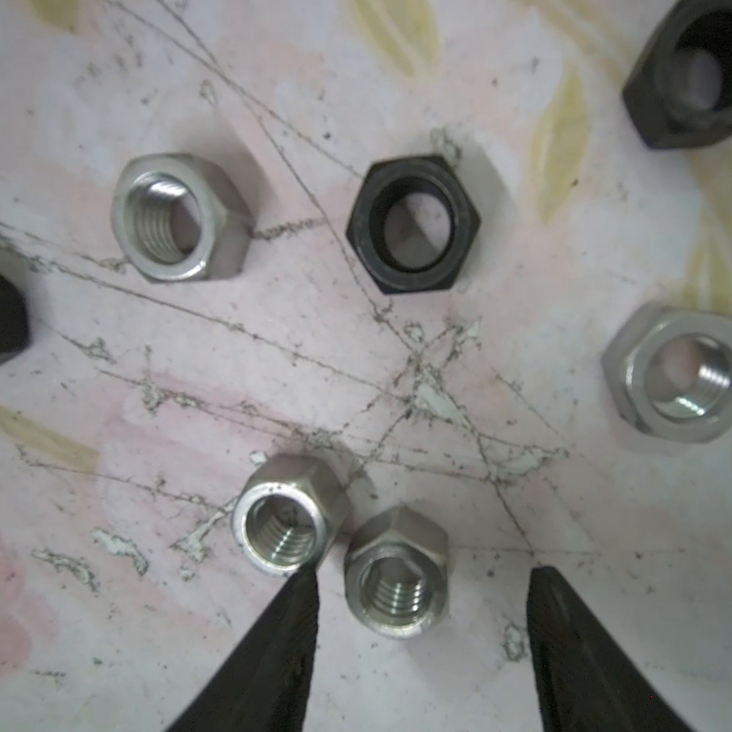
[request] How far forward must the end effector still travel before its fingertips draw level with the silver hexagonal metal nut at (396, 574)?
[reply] ~0.2 in
